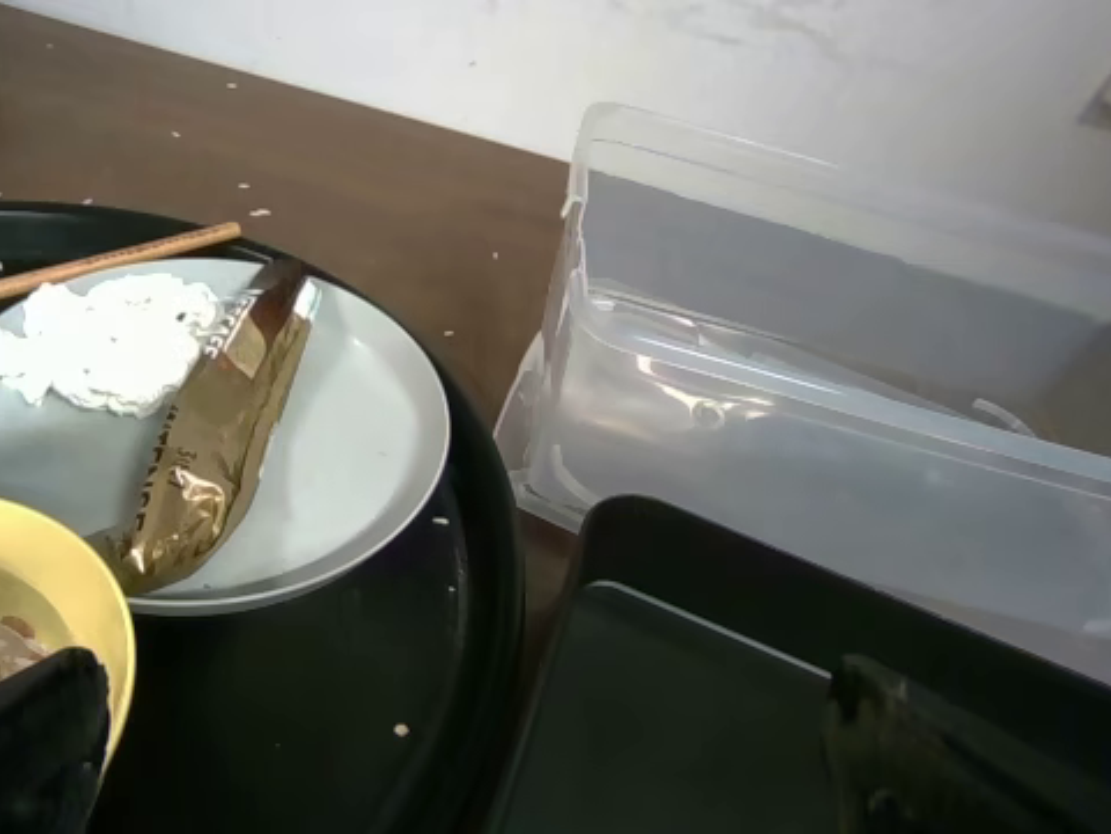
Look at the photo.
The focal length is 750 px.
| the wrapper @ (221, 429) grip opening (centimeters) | 4 |
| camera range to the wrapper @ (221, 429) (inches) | 10 |
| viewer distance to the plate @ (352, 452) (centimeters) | 31 |
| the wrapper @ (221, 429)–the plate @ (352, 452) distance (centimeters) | 6 |
